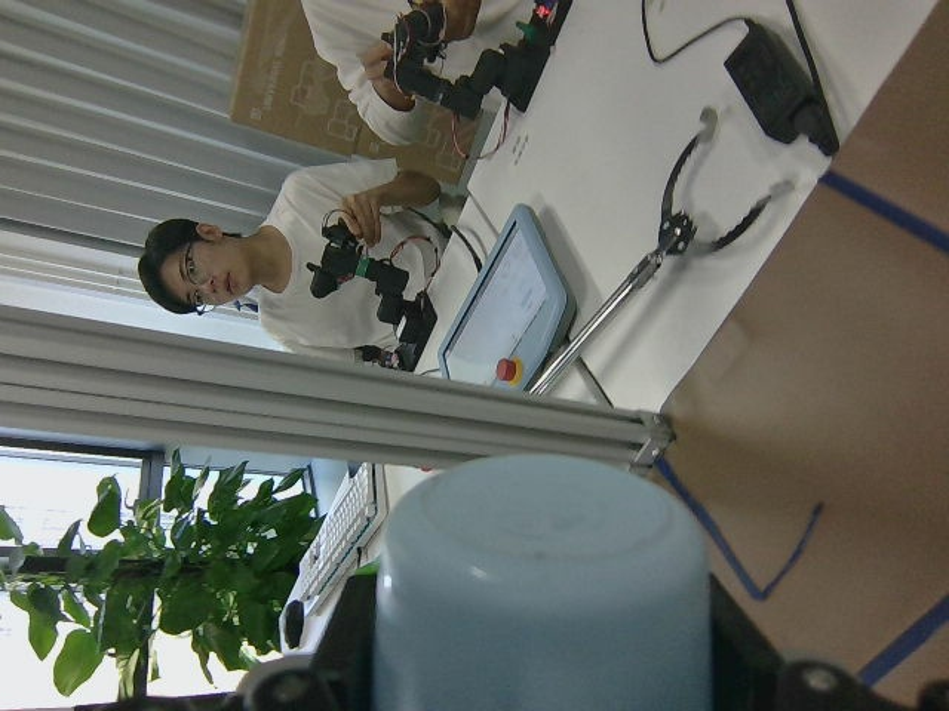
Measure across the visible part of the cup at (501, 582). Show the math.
Actual size ≈ 5.6 cm
Edge pixels: (378, 582), (709, 582)
Apparent size = 709 − 378 = 331 px
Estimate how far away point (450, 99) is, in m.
1.04
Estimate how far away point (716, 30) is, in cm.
74.4
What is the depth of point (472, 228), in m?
1.14
